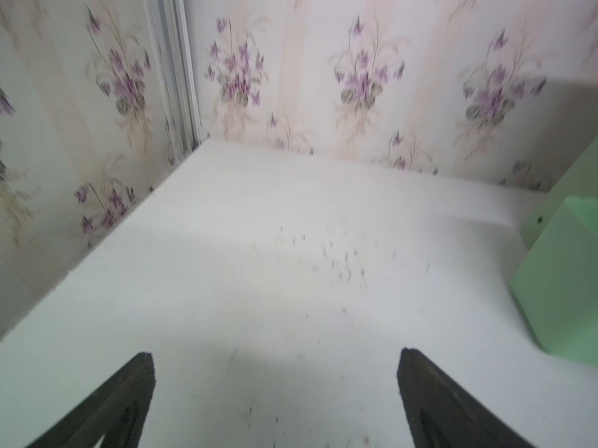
Of pixel x=488, y=158 and pixel x=83, y=356, the one in front from the camera's view is pixel x=83, y=356.
Of pixel x=174, y=428 and pixel x=577, y=72, the one in front from the camera's view is pixel x=174, y=428.
Of pixel x=437, y=67 and pixel x=470, y=269, the one in front from the camera's view is pixel x=470, y=269.
The range from the camera to pixel x=137, y=53 is 0.357 m.
The actual distance between pixel x=137, y=53 and pixel x=470, y=269 is close to 0.529 m.
The segment joining pixel x=83, y=356 and pixel x=577, y=72 has a length of 0.701 m.
